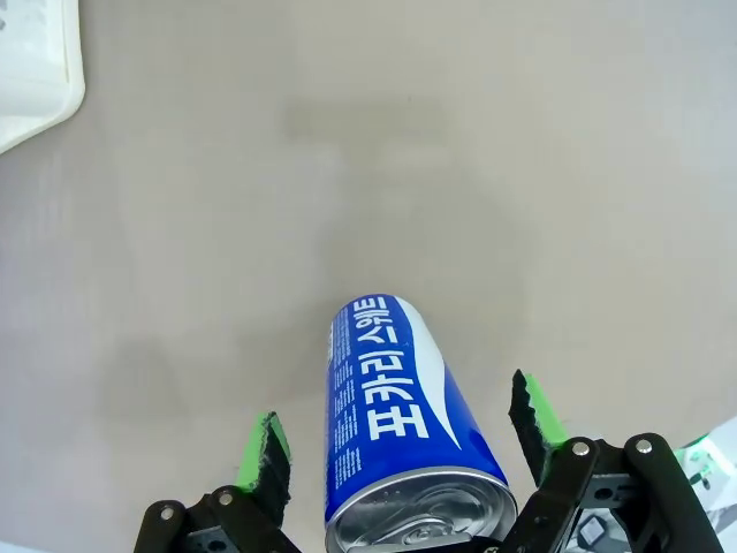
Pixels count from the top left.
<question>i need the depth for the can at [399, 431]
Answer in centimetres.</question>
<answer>10.5 cm</answer>
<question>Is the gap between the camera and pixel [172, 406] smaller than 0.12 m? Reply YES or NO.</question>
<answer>NO</answer>
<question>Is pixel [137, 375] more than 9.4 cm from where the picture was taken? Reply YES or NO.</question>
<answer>YES</answer>
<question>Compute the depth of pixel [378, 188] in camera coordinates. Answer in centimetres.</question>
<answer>19.9 cm</answer>
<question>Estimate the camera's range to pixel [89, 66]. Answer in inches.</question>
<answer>6.5 in</answer>
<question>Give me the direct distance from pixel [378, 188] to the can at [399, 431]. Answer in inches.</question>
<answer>5.0 in</answer>
